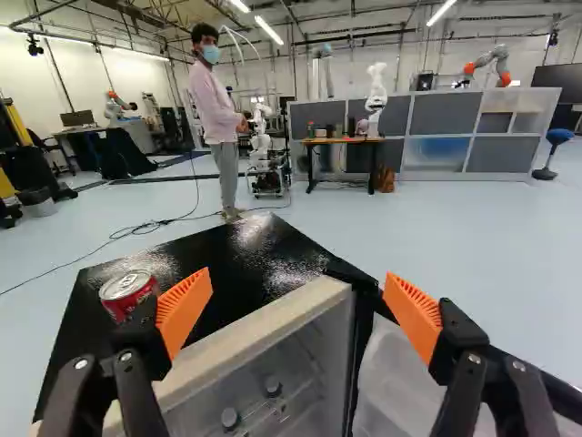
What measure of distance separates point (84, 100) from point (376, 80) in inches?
267.66

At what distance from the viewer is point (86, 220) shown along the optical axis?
2.705 m

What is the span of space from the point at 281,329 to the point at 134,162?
5813 mm

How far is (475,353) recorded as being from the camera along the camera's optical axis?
0.107 m

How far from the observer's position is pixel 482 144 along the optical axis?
299.9 cm

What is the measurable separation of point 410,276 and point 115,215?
3.504m

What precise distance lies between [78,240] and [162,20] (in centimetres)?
683.1

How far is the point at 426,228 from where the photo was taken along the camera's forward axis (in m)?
2.133

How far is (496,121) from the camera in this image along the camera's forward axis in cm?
284.5

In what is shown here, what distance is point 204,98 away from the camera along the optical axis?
1.780 metres

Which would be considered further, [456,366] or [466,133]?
[466,133]

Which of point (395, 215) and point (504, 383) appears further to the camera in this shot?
point (395, 215)

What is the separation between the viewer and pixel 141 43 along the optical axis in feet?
19.496

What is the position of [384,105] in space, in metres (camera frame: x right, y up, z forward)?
(0.917, 1.349, 2.368)

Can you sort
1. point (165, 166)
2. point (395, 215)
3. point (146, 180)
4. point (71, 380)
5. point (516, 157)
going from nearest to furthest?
point (71, 380)
point (395, 215)
point (516, 157)
point (146, 180)
point (165, 166)

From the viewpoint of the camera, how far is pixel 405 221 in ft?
7.464

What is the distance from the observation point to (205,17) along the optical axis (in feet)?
19.578

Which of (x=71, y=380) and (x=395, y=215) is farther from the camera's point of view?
(x=395, y=215)

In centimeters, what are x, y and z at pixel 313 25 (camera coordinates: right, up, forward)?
(35.6, 567.5, 596.7)

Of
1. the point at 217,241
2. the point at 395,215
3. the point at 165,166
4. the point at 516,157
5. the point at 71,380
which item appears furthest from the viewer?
the point at 165,166

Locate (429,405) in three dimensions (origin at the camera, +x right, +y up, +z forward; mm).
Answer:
(207, -284, 342)

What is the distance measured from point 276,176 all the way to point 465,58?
21.716ft

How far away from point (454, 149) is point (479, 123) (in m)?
0.419
